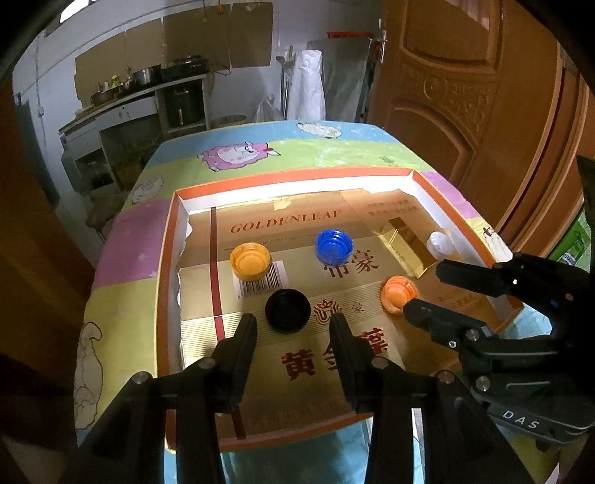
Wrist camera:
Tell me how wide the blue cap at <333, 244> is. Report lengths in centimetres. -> ~3.1 cm
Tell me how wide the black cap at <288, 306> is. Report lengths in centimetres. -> ~3.0 cm
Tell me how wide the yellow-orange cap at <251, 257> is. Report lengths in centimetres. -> ~3.1 cm
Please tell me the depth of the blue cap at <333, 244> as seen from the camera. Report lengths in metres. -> ~0.185 m
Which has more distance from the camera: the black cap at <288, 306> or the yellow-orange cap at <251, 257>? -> the yellow-orange cap
